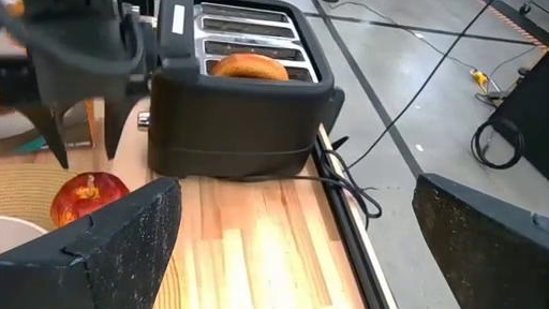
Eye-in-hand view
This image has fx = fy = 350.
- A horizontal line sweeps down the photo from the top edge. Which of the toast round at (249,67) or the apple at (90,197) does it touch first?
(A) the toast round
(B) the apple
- A
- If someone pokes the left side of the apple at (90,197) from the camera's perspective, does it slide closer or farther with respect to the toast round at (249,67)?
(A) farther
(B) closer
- B
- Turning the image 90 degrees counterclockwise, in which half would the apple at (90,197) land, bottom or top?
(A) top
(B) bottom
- B
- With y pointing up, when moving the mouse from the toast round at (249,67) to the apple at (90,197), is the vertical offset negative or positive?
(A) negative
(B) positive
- A
